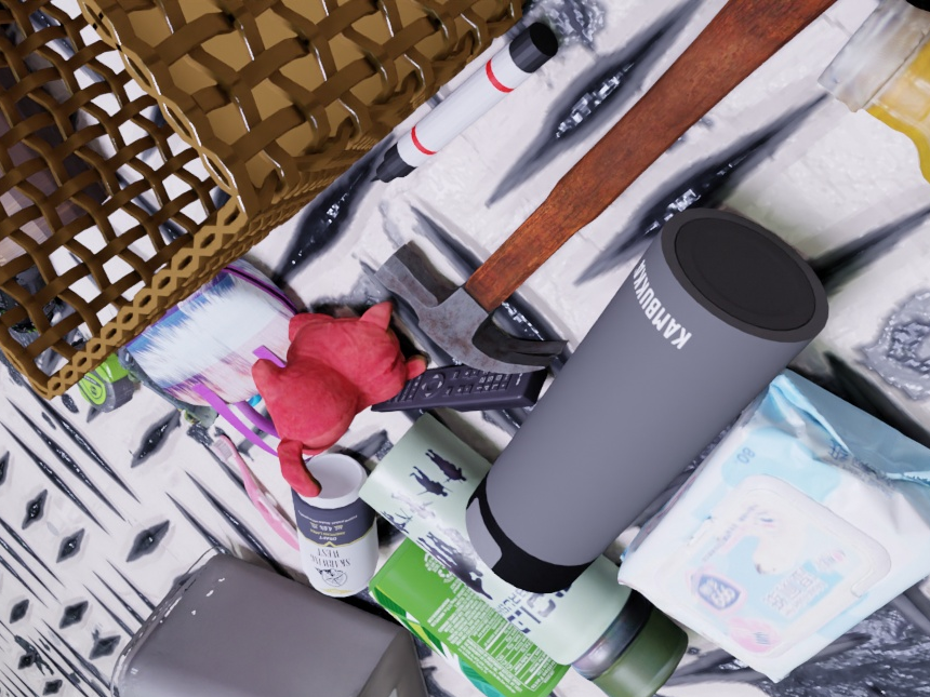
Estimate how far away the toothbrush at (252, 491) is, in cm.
89.6
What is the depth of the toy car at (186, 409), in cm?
84.5
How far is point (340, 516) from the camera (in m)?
0.769
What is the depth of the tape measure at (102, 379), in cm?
92.0
